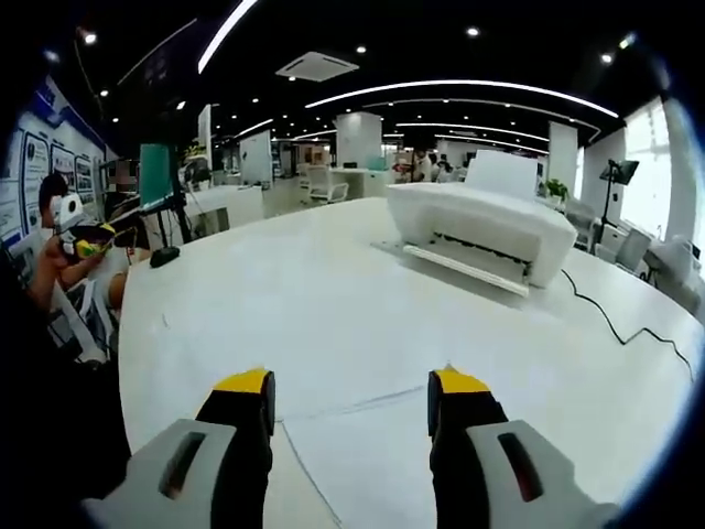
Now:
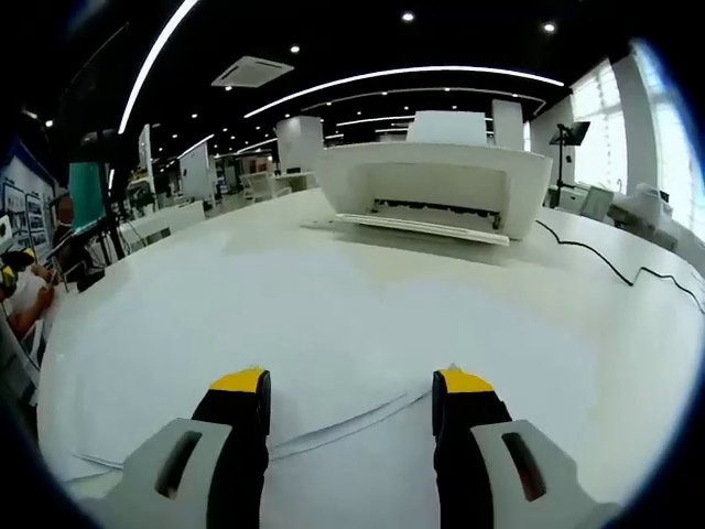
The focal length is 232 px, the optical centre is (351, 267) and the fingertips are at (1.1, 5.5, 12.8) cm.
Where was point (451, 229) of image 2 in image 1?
[487, 275]
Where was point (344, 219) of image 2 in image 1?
[406, 251]
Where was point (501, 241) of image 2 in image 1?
[523, 293]
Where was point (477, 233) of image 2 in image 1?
[507, 282]
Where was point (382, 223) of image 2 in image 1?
[436, 259]
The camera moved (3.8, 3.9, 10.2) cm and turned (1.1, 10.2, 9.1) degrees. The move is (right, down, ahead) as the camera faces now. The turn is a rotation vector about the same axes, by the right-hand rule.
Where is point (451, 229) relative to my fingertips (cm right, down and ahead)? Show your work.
Match in image 1: (487, 275)
Lens distortion: large, but it mostly cancels out here
With the camera's turn undone = (487, 275) rotated by (-1.1, -10.2, -9.1) degrees = (436, 262)
Parallax in y = 262 - 229 = 33 px
Pixels from centre = 262 - 267 = -5 px
Depth = (focal length · move down - pixels from centre · move ahead) / parallax = (232 · 3.9 - (-5) · 10.2) / 33 = (904.8 - (-51)) / 33 = 955.8 / 33 = 29.0 cm
Right of the camera ≈ 13.4 cm
Down from the camera ≈ -5.1 cm
From the fingertips = (right, down, depth) - fingertips = (13.4, -5.1, 29.0) - (1.1, 5.5, 12.8) = (12.3, -10.6, 16.2) cm
Between the fingers? no
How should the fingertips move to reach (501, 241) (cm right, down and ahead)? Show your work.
Match in image 1: (523, 293)
Lens distortion: too large to triangulate
Depth by eye ≈ 24.8 cm
Right of the camera ≈ 19.0 cm
Down from the camera ≈ -3.3 cm
From the fingertips = (right, down, depth) - fingertips = (19.0, -3.3, 24.8) - (1.1, 5.5, 12.8) = (17.9, -8.8, 12.0) cm
Between the fingers? no
